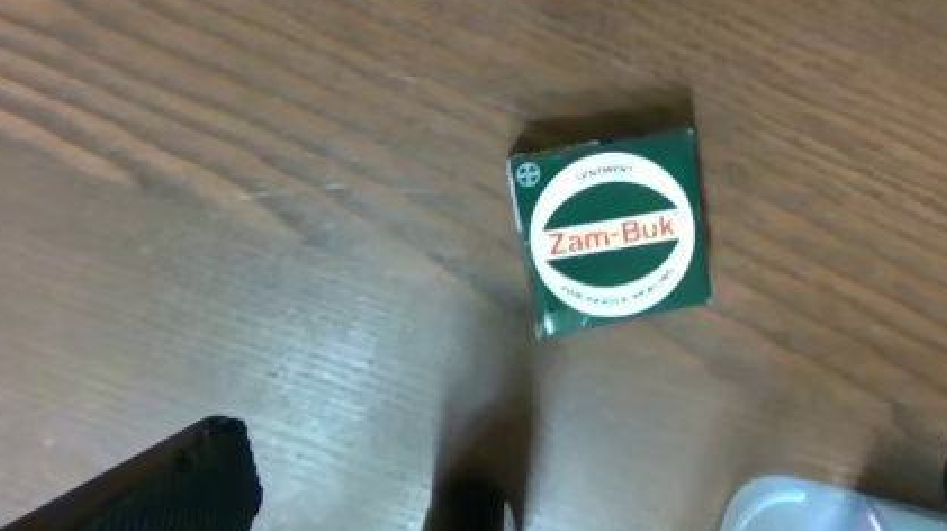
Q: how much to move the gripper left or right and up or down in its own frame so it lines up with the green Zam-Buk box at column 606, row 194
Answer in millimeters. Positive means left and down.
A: (-8, 37)
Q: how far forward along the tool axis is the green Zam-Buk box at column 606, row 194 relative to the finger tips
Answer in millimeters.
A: 153
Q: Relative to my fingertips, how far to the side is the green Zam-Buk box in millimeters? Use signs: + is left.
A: -8
